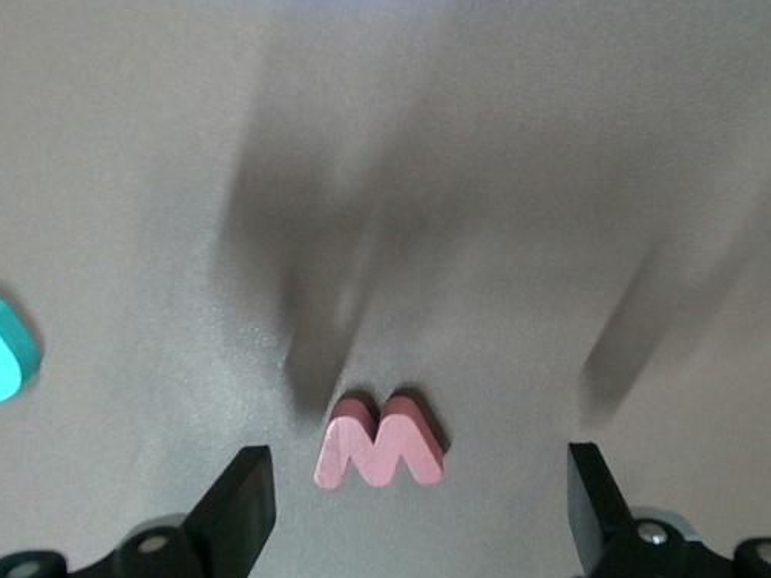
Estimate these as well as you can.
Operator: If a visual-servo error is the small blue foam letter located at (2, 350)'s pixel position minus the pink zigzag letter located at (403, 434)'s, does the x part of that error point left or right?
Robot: left
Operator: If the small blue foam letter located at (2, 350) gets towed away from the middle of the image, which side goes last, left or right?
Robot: right
